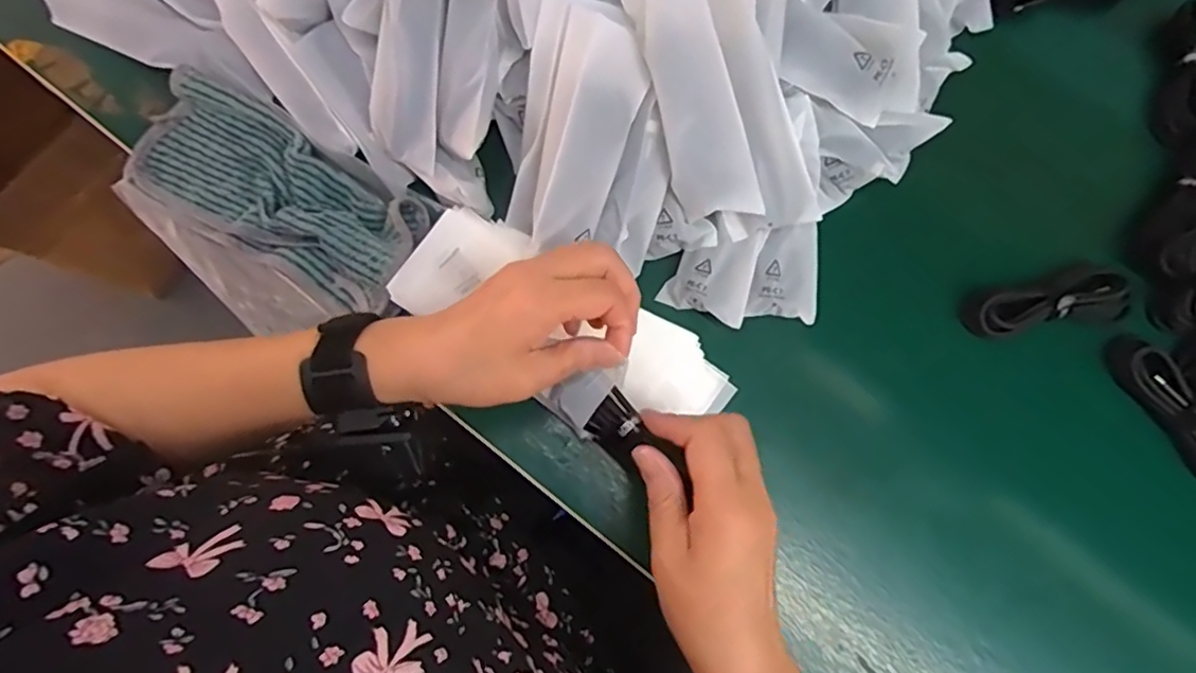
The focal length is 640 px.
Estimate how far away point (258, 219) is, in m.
0.403
